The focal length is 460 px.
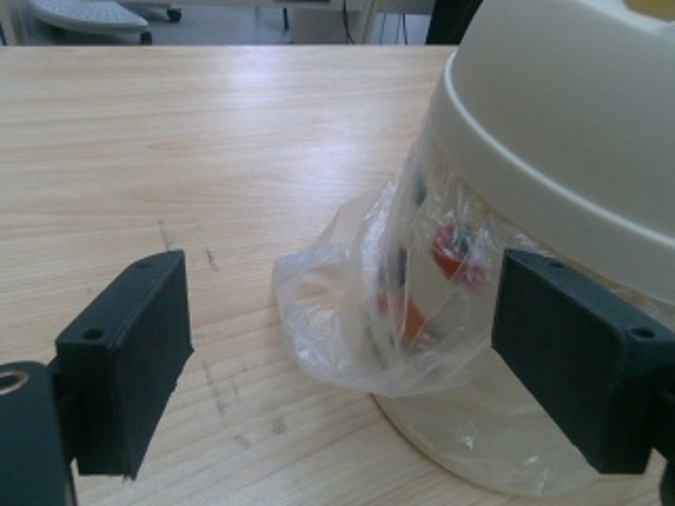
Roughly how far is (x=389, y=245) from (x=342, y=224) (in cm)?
11.8

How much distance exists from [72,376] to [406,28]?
6.672ft

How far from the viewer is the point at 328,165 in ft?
1.132

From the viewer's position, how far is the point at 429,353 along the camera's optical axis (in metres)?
0.156

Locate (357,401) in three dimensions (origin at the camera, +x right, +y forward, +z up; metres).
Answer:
(0.009, 0.210, -0.068)

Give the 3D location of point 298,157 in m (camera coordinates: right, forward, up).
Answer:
(-0.030, 0.344, 0.072)

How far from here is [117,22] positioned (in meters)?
1.651

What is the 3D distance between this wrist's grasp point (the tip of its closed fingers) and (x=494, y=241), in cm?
4.4

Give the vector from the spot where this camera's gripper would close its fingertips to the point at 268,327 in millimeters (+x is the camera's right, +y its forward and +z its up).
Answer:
(-34, 113, -30)

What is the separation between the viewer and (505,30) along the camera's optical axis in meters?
0.123

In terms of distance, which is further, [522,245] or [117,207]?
[117,207]

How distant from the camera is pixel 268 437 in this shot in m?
0.188

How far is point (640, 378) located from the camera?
0.071 m

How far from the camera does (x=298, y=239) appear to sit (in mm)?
279

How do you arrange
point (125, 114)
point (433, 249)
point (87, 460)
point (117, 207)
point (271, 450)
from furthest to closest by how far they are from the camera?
1. point (125, 114)
2. point (117, 207)
3. point (271, 450)
4. point (433, 249)
5. point (87, 460)

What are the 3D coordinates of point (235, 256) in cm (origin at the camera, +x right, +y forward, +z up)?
(-5.9, 25.7, -0.2)

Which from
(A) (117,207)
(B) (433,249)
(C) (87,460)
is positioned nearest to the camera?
(C) (87,460)

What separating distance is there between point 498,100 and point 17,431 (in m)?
0.124

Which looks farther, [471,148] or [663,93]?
[471,148]

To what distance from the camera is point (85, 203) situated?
260 millimetres

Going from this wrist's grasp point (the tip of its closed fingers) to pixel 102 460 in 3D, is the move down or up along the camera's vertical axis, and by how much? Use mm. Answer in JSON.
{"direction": "down", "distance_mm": 24}

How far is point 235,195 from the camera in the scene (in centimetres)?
29.6

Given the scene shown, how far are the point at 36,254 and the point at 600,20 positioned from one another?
25.1cm

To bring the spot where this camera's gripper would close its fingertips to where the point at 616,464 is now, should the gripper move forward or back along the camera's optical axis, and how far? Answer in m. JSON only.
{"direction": "back", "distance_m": 0.040}

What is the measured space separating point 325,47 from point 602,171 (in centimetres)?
47.7

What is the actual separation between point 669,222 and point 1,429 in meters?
0.128

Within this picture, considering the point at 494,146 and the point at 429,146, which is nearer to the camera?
the point at 494,146
